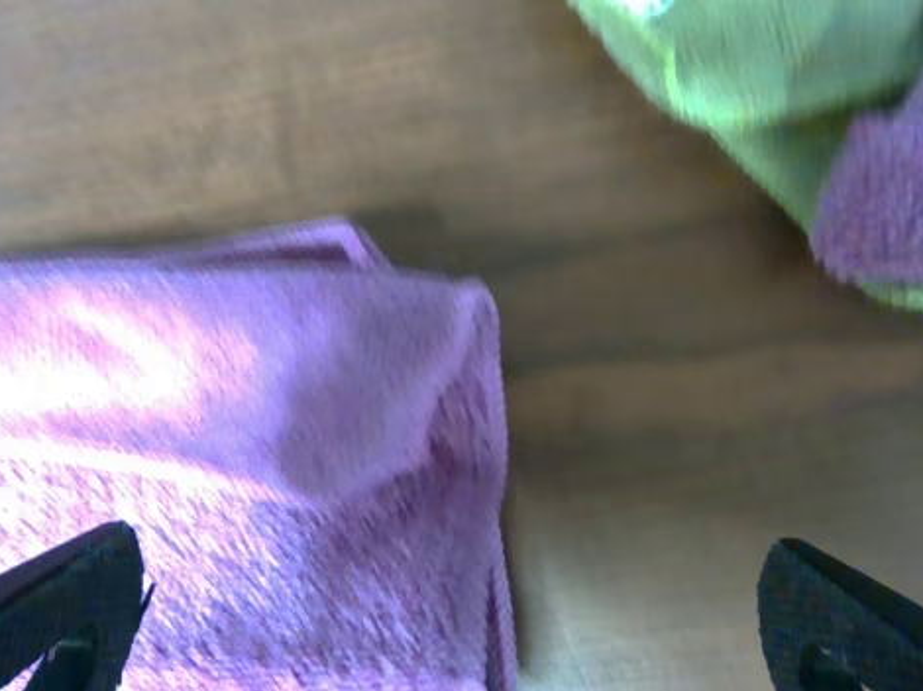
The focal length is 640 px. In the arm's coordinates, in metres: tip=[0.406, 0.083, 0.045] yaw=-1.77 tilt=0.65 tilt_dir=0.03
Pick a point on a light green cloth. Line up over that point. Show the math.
Light green cloth: at (764, 69)
Where the gripper would land: (485, 550)
Offset right in the picture ≈ 0.064 m
Offset up in the picture ≈ 0.105 m
Picture right, in the arm's axes = (cos(yaw), sin(yaw)) = (cos(-1.77), sin(-1.77)) = (-0.198, -0.980)
Picture up, in the arm's axes = (-sin(yaw), cos(yaw)) = (0.980, -0.198)
Move = offset right × picture right + offset up × picture up = 0.064 × (-0.198, -0.980) + 0.105 × (0.980, -0.198) = (0.090, -0.084) m
Target = tip + move = (0.406, 0.083) + (0.090, -0.084) = (0.496, -0.001) m
Length of the move = √(0.090² + (-0.084)²) = 0.123 m
Lined up before the move (within 0.02 m)? 0.123 ≥ 0.02, so no
